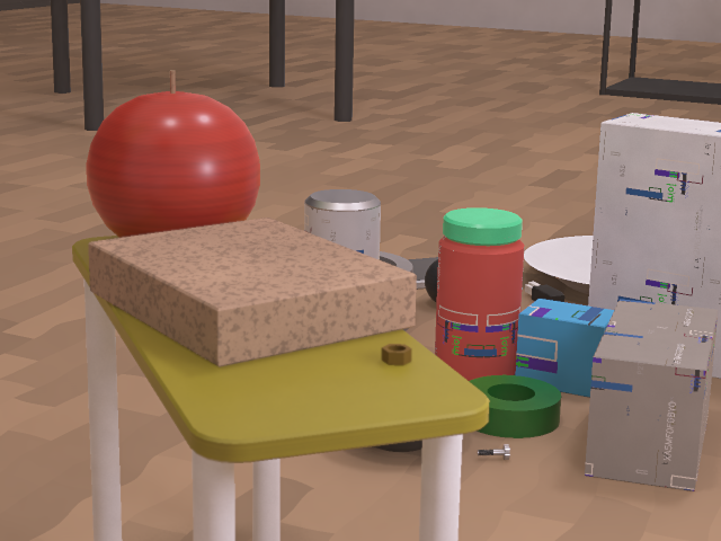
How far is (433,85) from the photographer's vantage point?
246.0 cm

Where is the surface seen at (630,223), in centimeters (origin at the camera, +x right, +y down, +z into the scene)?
(20.0, -3.5, 99.2)

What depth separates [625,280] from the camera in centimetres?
100.3

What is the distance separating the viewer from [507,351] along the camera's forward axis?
94.8cm

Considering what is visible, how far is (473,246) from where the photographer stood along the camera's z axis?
925 millimetres

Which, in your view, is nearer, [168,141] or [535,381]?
[168,141]

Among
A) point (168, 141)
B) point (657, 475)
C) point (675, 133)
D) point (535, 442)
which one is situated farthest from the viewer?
point (675, 133)

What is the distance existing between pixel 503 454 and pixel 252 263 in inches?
13.58

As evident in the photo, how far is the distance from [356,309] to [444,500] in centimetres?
8.2

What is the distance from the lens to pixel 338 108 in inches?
80.35

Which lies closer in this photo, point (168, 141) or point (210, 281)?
point (210, 281)

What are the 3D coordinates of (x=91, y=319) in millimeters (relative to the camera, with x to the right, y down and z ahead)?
(-127, 23, 632)

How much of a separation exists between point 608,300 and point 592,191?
601mm

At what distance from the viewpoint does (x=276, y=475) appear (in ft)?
2.26

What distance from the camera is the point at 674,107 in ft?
7.39

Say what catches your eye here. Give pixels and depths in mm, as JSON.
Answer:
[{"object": "jar", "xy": [479, 291], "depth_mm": 928}, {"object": "box", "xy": [651, 395], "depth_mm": 783}, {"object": "nut", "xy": [397, 354], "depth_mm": 483}]

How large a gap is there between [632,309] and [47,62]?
2007mm

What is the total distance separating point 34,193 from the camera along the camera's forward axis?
1.52 metres
